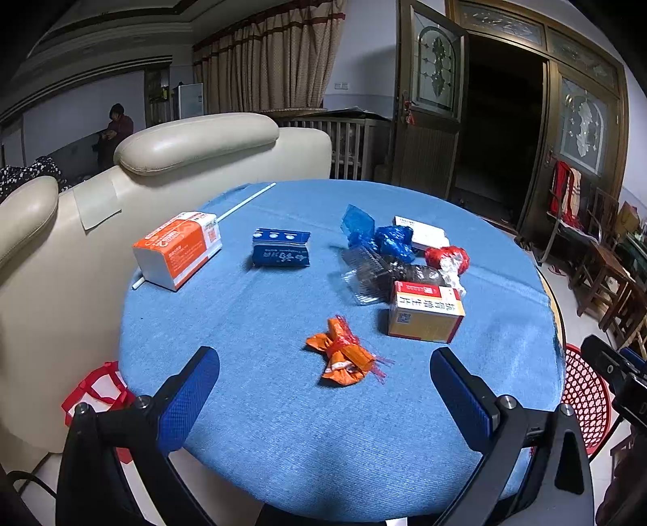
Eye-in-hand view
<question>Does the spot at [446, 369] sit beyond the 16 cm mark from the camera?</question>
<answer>No.</answer>
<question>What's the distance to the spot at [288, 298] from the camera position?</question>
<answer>32.9 cm.</answer>
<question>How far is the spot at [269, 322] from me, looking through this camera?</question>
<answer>29.2 cm.</answer>
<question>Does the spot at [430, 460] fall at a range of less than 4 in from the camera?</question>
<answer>No.</answer>
